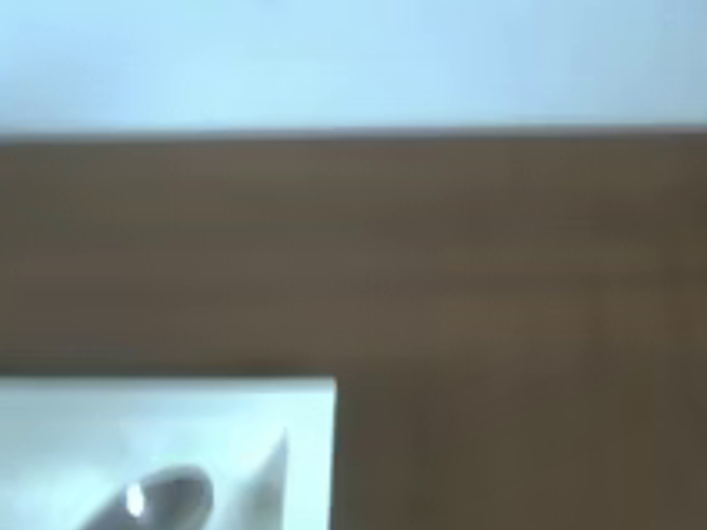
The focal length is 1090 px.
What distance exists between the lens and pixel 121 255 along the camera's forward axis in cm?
55.9

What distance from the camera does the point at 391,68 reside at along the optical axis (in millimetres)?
573

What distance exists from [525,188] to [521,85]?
56 mm

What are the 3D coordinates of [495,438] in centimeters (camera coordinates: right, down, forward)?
(6.4, 7.8, 47.9)

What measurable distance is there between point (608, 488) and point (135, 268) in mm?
256

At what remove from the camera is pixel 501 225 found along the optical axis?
554 mm

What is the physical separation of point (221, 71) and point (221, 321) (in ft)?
0.458

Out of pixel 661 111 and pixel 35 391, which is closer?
pixel 35 391

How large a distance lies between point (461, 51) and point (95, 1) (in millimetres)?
185

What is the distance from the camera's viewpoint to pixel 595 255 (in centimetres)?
53.8

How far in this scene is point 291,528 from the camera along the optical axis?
0.408 meters

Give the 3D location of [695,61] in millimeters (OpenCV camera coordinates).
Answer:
(179, -106, 558)

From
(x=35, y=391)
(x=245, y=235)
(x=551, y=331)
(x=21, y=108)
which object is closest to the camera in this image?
(x=35, y=391)

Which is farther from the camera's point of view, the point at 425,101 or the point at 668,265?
the point at 425,101

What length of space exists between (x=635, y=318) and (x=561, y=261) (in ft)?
0.156

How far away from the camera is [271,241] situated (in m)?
0.557

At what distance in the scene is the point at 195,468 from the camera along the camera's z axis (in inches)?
18.01

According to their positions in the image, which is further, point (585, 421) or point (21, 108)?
point (21, 108)

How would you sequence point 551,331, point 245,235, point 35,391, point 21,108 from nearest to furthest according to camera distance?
point 35,391 → point 551,331 → point 245,235 → point 21,108

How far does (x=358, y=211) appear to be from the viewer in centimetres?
56.6

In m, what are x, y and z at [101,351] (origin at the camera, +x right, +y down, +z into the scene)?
(-0.118, 0.042, 0.523)

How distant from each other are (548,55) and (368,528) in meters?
0.261

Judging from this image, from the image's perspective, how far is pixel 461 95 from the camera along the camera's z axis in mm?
585
